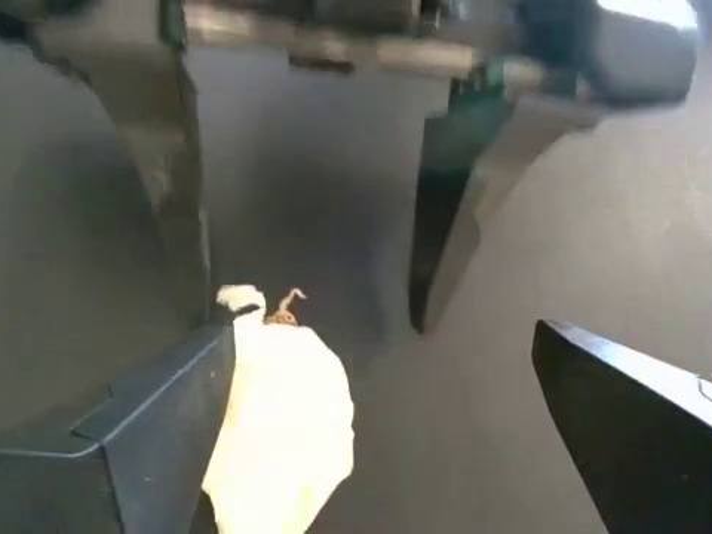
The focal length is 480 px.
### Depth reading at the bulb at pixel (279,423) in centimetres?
11.4 cm.

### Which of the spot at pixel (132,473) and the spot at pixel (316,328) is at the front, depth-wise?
The spot at pixel (132,473).

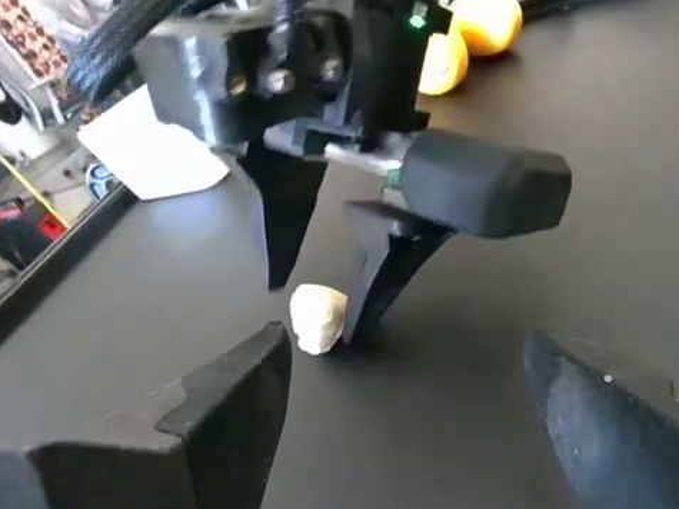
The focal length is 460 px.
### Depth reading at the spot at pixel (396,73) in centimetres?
16.4 cm.

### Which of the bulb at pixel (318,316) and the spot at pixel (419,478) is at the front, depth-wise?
The spot at pixel (419,478).

